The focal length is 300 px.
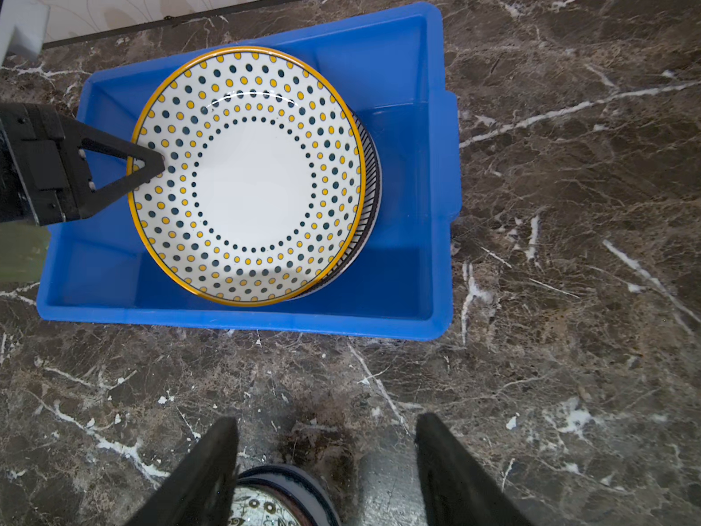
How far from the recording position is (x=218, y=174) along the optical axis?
27.3 cm

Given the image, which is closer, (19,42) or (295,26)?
(19,42)

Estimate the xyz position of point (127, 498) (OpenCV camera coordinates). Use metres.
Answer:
(-0.244, 0.240, 0.307)

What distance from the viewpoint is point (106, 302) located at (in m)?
0.307

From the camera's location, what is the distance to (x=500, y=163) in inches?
11.93

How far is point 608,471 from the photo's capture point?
0.245 metres

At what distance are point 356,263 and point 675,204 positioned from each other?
0.896 ft

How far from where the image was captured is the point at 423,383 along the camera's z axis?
0.914 ft

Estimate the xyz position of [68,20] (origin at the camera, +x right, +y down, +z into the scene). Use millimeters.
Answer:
(-480, -387, 467)

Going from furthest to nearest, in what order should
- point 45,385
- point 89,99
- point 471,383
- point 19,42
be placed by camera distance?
point 45,385
point 89,99
point 471,383
point 19,42

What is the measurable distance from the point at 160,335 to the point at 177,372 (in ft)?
0.153

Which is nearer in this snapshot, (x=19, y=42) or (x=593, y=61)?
(x=19, y=42)

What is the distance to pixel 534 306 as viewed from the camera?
27.5cm

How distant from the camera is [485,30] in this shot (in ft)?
1.088

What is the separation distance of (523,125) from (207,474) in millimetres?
358

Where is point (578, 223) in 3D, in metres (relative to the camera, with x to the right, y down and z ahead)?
(0.202, -0.033, 0.281)

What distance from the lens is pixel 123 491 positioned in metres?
0.309

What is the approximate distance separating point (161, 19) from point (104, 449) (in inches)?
23.12

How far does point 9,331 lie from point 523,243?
64.5cm

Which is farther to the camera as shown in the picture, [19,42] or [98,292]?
[98,292]

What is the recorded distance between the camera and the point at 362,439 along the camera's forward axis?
0.279 meters

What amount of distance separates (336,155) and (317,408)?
225 millimetres

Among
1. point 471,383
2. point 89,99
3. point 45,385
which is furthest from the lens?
point 45,385
